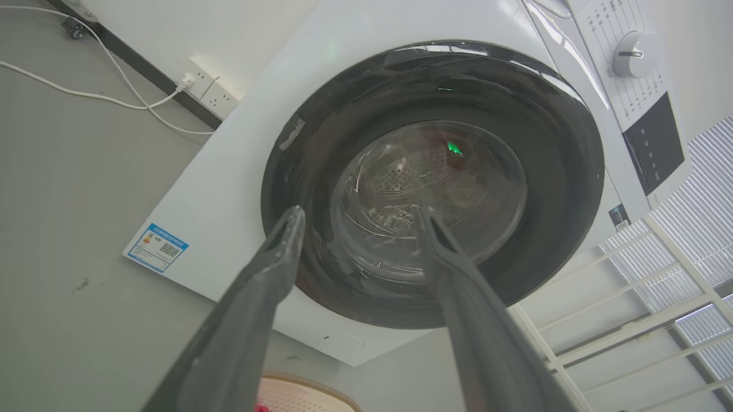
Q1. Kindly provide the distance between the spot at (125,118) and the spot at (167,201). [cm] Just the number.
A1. 52.3

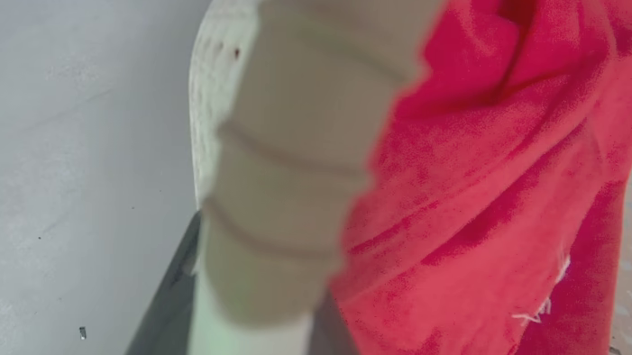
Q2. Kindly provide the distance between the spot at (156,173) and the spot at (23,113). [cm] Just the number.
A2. 12.6

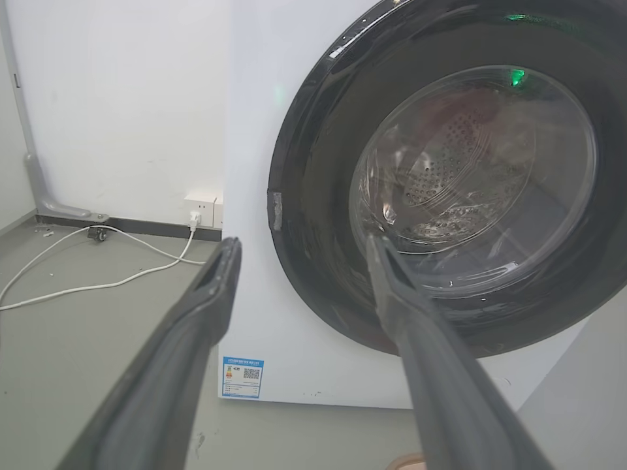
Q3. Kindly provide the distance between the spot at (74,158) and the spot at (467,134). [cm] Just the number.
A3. 113.3

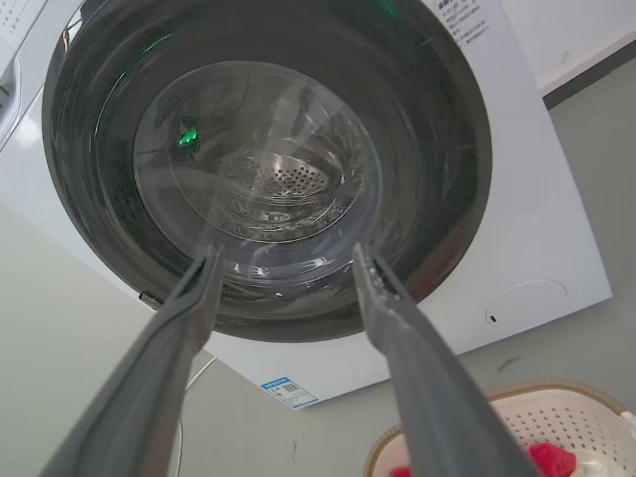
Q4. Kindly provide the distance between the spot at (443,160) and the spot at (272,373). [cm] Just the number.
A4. 51.5

